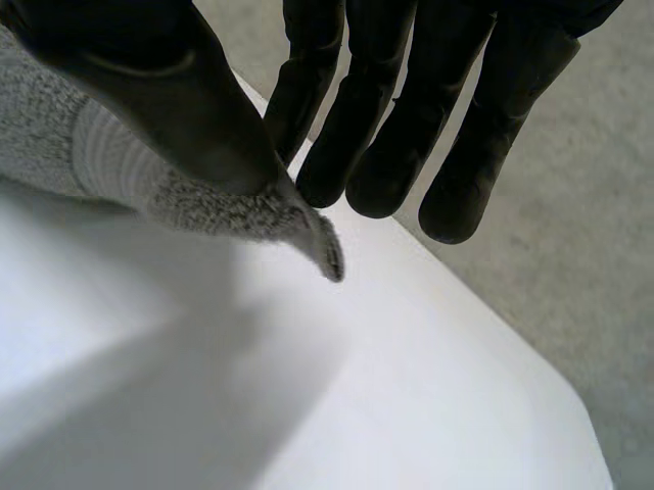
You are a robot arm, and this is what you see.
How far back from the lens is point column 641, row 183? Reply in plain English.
Point column 641, row 183 is at a depth of 22 in.
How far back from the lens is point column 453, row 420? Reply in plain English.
Point column 453, row 420 is at a depth of 13 in.
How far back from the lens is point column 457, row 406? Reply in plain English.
Point column 457, row 406 is at a depth of 14 in.
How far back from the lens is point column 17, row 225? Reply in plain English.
Point column 17, row 225 is at a depth of 8 in.
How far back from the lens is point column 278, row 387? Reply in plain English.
Point column 278, row 387 is at a depth of 10 in.
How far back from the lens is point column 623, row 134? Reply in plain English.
Point column 623, row 134 is at a depth of 22 in.
